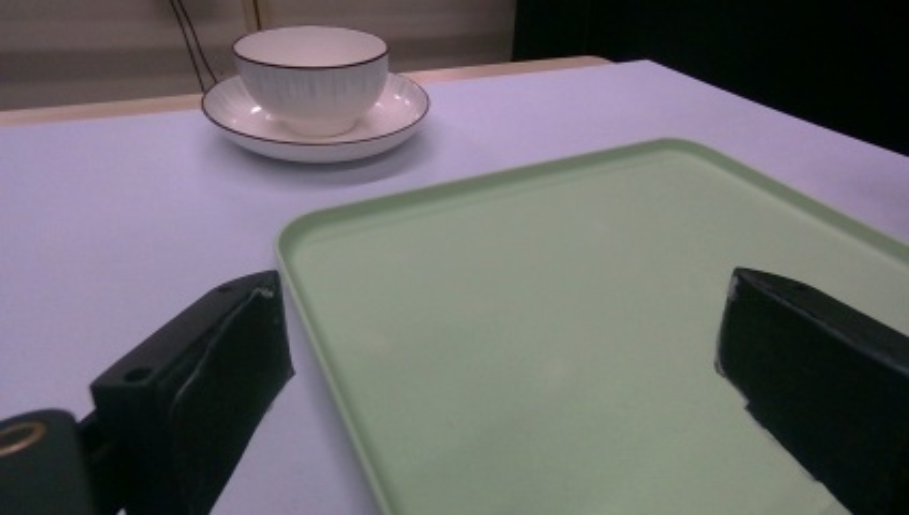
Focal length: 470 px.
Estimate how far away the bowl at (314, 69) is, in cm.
34.3
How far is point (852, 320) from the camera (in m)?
0.071
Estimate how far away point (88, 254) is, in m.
0.265
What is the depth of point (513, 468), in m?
0.185
